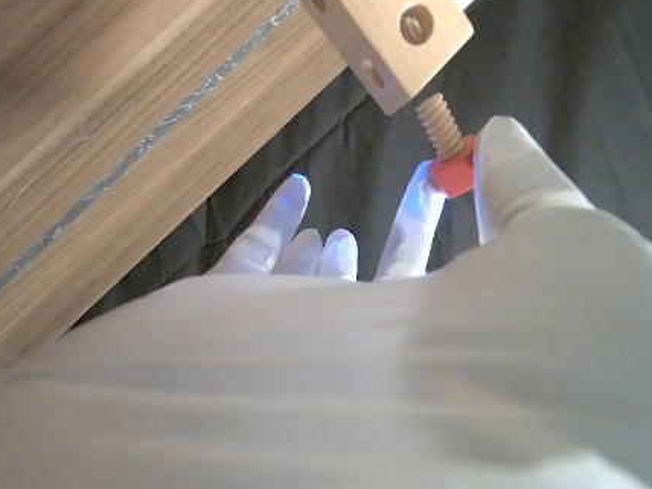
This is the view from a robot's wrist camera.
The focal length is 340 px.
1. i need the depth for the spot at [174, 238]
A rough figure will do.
~567mm
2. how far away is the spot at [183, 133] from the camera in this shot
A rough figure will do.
~343mm
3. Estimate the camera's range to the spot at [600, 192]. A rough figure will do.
~608mm
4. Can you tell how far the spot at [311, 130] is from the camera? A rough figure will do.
~562mm
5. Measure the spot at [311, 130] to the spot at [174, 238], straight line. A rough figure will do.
~273mm
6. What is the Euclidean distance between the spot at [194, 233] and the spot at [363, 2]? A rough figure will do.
~524mm
